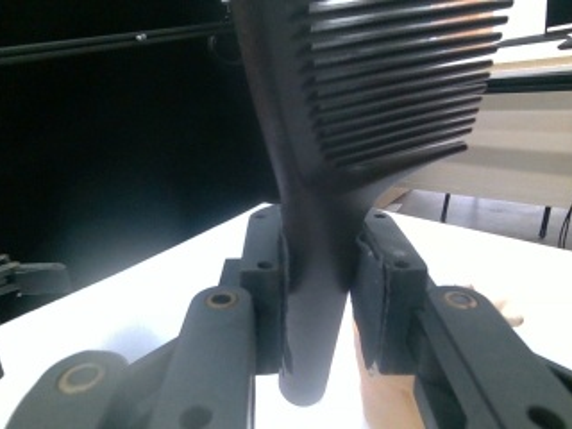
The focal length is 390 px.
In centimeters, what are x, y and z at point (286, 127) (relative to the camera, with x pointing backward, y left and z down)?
(-6.8, 0.0, -1.5)

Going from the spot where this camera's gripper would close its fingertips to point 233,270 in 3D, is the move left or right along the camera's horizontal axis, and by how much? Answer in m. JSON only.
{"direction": "left", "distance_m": 0.019}

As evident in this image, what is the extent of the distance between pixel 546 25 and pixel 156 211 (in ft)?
5.230

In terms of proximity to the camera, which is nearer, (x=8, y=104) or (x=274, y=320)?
(x=274, y=320)

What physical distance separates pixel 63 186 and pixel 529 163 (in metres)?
1.515

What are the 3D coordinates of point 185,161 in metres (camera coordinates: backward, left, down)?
(-1.407, 0.367, -0.192)

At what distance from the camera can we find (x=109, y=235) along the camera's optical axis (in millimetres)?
1275

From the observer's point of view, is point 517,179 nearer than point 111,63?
No

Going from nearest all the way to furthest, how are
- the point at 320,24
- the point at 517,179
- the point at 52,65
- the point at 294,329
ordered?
the point at 320,24 → the point at 294,329 → the point at 52,65 → the point at 517,179

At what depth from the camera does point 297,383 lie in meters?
0.122

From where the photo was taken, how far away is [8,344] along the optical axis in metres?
0.423

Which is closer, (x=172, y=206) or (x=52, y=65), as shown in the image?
(x=52, y=65)

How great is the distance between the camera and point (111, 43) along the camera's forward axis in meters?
1.169

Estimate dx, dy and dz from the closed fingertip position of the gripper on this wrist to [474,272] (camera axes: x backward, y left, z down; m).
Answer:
(-0.272, -0.178, 0.051)

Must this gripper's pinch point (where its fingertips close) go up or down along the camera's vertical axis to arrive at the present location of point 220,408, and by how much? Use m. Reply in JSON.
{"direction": "down", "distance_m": 0.017}

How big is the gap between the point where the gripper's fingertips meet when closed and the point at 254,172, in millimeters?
1539

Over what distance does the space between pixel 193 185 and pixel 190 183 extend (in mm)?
18

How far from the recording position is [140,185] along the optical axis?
4.300 feet

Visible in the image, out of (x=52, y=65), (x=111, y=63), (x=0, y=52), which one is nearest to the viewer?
(x=0, y=52)

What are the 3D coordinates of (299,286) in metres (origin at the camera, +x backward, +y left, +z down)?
(-0.094, -0.003, 0.017)

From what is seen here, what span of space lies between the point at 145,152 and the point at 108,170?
137 mm

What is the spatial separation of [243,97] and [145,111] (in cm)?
41.6

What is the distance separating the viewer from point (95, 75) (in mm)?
1163

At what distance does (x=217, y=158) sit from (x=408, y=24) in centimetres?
147.3

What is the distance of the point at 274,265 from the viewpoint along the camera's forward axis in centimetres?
7.6

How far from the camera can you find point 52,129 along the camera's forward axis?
110.9 centimetres

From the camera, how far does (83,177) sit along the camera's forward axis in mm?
1189
